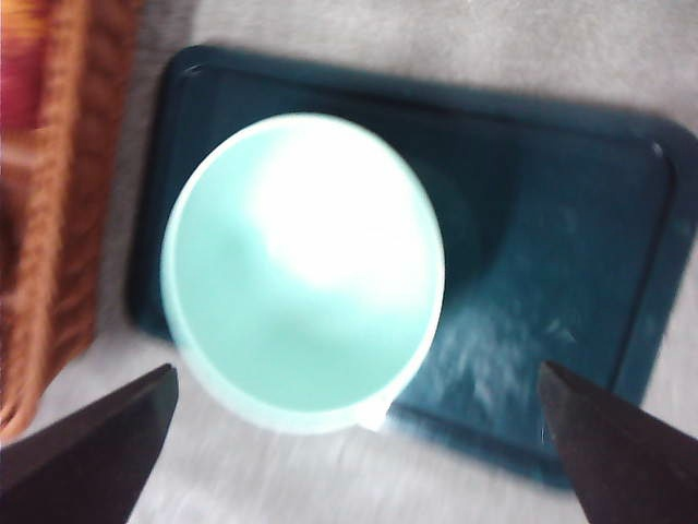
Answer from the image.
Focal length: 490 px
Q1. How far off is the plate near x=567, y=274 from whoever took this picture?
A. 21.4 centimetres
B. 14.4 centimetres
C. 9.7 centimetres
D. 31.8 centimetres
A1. A

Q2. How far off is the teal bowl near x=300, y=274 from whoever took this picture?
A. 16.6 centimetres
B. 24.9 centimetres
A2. B

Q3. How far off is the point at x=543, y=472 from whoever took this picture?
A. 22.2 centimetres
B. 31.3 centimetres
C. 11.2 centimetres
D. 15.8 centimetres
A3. A

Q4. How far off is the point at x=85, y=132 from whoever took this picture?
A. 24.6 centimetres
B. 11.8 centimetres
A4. A

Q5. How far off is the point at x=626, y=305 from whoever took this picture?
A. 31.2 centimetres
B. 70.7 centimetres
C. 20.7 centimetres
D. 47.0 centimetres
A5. C

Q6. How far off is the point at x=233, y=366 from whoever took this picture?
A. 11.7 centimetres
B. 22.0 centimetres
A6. B

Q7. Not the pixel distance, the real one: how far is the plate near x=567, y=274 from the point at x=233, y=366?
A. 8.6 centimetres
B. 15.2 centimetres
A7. B

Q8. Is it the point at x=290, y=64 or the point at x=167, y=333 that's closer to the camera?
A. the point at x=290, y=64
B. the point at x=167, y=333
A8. A

